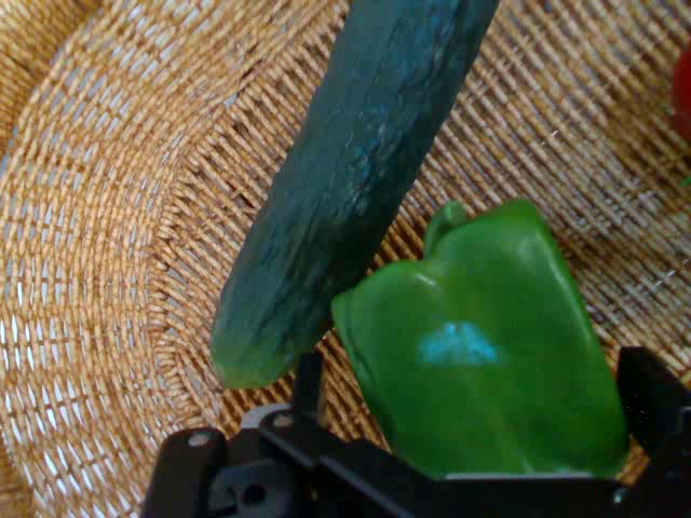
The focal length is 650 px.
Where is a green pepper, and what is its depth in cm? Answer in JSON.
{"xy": [483, 372], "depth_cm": 16.1}
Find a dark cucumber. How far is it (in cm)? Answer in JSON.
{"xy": [404, 54], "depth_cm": 17.7}
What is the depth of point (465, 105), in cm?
22.4
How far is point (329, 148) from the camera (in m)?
0.191
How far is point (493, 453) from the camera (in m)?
0.160
